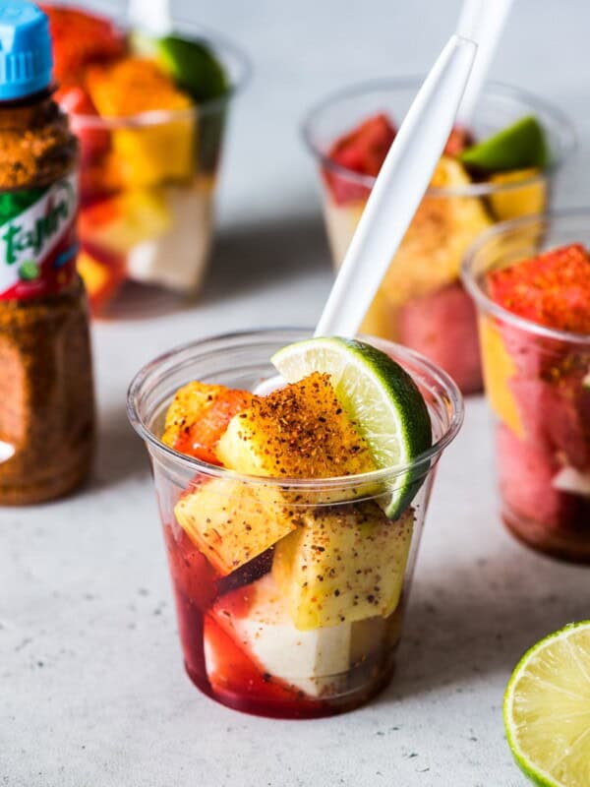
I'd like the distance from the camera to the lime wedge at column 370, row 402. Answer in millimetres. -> 524 millimetres
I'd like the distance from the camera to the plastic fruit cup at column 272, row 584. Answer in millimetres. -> 523 millimetres
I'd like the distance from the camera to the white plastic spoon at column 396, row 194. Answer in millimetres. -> 553 millimetres
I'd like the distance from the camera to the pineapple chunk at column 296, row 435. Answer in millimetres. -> 516 millimetres
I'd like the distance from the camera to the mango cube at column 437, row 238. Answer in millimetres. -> 702 millimetres
